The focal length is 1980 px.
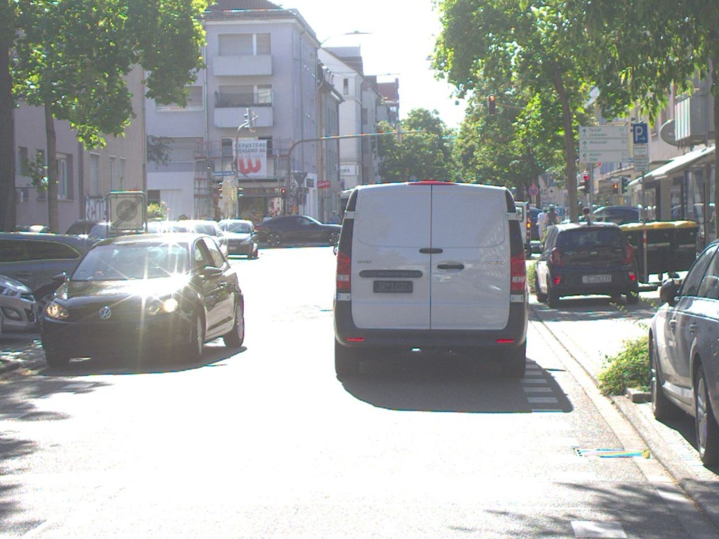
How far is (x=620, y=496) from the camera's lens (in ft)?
36.8

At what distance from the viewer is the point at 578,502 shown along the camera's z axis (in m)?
11.0

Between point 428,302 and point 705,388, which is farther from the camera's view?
point 428,302

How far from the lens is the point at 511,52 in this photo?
1548 inches

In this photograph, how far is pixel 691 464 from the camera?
12619mm

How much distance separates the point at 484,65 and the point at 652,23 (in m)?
24.4

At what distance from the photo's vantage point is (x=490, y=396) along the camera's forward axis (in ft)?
55.9

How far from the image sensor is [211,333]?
2204 centimetres

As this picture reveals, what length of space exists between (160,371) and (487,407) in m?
5.12

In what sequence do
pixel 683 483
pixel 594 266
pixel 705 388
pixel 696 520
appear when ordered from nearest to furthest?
pixel 696 520 → pixel 683 483 → pixel 705 388 → pixel 594 266

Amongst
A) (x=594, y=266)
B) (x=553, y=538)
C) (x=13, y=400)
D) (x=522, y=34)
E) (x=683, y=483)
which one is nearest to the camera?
(x=553, y=538)

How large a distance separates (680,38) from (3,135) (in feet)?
87.5

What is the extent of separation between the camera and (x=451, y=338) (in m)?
18.0

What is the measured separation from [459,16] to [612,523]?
103 ft

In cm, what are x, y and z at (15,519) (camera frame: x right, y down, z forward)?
(-182, 131, 1046)

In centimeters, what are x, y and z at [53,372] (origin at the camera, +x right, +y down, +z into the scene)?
(-319, 107, 2067)

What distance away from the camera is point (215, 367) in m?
20.8

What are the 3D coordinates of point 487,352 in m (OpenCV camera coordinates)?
(1.24, 0.80, 19.12)

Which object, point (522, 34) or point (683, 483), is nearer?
point (683, 483)

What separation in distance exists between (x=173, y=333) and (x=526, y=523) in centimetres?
1180

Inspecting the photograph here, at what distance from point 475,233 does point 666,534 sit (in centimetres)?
838

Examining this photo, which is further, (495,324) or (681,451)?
(495,324)

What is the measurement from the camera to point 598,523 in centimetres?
1015
